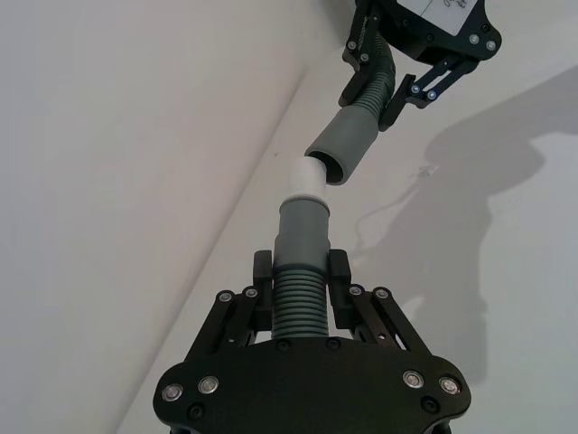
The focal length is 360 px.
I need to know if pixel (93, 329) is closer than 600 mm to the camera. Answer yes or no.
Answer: Yes
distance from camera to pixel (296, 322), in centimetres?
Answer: 14.1 cm
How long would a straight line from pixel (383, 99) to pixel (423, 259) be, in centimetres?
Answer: 16.2 cm
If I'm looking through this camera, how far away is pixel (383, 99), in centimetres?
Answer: 19.7 cm
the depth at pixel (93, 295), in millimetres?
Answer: 362 mm
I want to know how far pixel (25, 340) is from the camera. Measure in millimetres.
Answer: 314 mm
